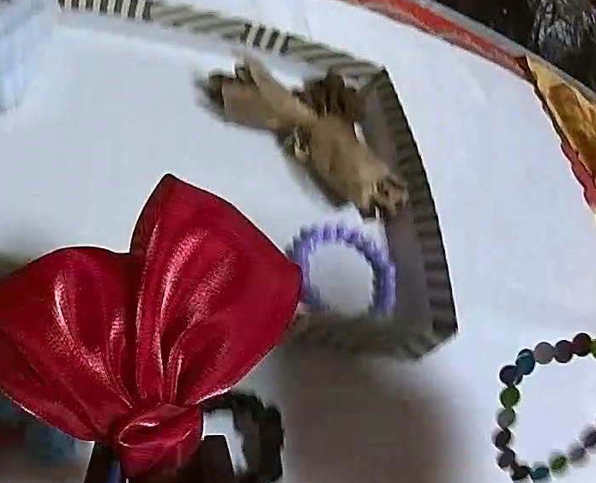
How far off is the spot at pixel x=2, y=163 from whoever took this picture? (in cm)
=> 24.9 cm
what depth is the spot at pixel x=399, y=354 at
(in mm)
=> 277 mm
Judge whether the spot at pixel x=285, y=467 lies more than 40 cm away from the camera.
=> no
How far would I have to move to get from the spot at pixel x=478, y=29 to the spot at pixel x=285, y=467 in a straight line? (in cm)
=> 66.8 cm
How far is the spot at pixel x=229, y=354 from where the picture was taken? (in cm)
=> 11.7 cm
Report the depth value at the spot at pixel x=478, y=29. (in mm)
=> 681 mm
